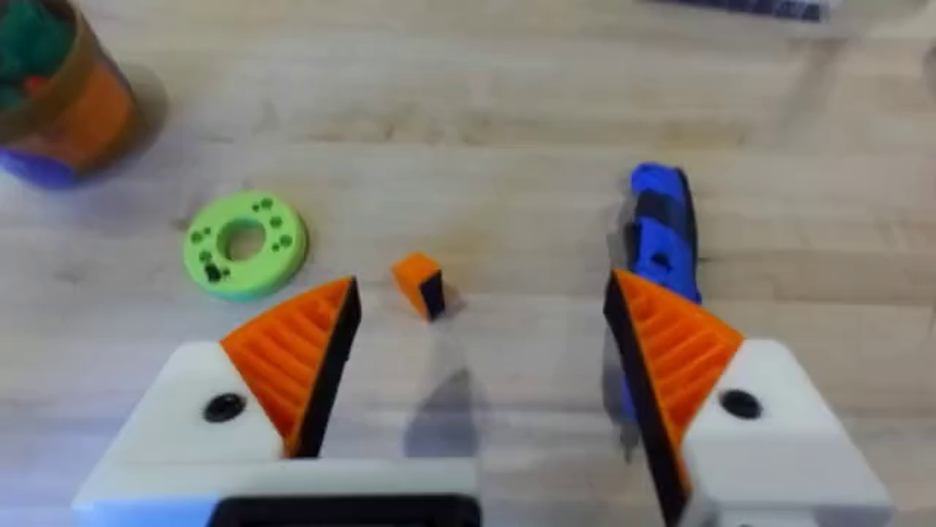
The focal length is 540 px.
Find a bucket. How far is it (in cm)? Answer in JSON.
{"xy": [73, 126], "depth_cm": 40.5}
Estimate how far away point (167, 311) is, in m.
0.409
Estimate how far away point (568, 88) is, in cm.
49.6
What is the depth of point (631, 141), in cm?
47.3
